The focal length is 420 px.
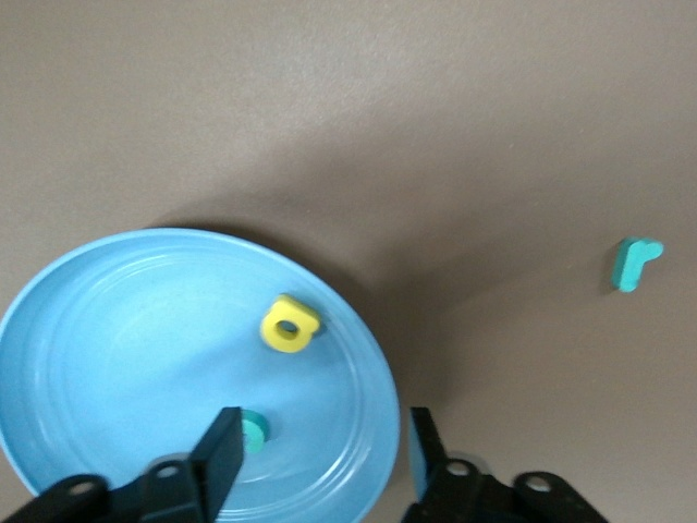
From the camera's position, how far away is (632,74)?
18.0 cm

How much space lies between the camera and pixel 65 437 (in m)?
0.219

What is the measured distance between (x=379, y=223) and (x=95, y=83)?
0.457 feet

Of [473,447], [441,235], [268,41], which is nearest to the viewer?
[268,41]

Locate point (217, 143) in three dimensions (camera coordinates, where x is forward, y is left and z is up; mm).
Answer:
(189, 60, 55)

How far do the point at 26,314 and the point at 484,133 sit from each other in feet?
0.737

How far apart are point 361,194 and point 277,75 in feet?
0.206

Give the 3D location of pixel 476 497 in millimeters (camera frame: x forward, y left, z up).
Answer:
(105, -31, -58)

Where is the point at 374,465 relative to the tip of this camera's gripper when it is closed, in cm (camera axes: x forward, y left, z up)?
(5.2, -2.2, -4.0)

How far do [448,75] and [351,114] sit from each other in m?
0.045

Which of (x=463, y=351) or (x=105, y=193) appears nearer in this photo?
(x=105, y=193)

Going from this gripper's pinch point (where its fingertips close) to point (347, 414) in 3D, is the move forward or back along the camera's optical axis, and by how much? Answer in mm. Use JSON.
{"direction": "forward", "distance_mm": 53}

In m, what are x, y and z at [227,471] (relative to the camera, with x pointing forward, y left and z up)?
(0.135, 0.040, -0.066)

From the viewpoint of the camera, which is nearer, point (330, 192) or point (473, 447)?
point (330, 192)

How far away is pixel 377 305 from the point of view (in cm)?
21.1

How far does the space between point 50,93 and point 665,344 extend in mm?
319

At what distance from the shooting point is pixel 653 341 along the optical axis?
216 mm

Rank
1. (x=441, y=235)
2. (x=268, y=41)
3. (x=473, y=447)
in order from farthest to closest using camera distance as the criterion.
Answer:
(x=473, y=447)
(x=441, y=235)
(x=268, y=41)

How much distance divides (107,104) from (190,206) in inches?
2.19

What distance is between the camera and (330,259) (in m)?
0.204

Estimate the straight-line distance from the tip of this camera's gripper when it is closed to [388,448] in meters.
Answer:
0.059

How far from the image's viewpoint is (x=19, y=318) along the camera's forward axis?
19.3 centimetres

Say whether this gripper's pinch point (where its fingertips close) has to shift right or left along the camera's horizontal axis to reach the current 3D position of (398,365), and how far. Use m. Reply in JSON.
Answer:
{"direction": "right", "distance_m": 0.034}

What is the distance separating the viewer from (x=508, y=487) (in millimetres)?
111

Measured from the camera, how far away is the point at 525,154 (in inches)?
7.48

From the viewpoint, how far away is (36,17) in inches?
6.90

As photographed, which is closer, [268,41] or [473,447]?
[268,41]
